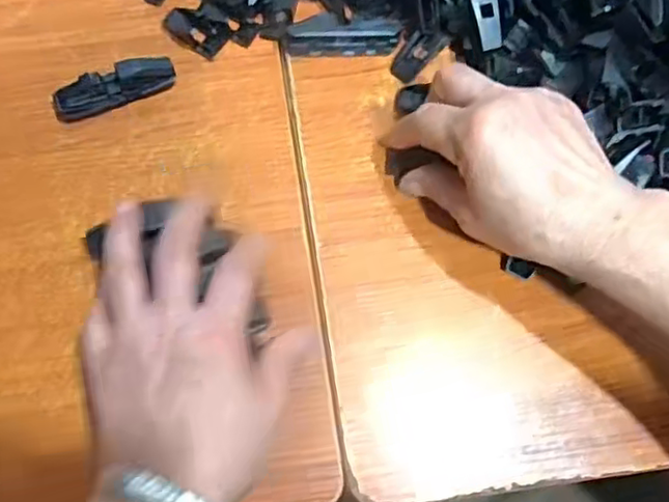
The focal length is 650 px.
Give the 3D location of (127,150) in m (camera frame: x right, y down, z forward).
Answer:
(-0.129, -0.061, 0.400)

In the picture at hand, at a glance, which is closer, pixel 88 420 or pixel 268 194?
pixel 88 420

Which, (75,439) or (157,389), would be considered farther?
(75,439)

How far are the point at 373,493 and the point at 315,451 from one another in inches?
1.47

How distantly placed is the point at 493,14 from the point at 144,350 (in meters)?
0.29

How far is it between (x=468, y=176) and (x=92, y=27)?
26.9cm

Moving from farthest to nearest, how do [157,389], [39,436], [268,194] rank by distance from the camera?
[268,194] > [39,436] > [157,389]

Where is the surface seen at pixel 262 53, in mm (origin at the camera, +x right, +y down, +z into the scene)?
(-46, -126, 422)

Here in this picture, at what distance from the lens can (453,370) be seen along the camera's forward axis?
36.8 centimetres

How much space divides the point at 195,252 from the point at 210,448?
0.10m

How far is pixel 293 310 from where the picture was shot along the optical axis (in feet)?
1.21

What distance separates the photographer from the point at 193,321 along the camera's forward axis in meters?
0.31

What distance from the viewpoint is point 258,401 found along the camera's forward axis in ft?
1.01

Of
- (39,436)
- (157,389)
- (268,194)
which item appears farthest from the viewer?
(268,194)

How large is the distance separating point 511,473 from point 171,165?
265mm

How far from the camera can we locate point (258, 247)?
0.36m

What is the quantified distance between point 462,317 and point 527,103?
0.401ft

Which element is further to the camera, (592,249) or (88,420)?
(88,420)

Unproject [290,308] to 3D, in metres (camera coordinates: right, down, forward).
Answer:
(-0.025, 0.033, 0.369)

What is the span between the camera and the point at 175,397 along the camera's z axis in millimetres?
286

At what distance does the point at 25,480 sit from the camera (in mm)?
335

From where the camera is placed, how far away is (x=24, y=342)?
352 millimetres

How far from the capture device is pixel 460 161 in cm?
33.3
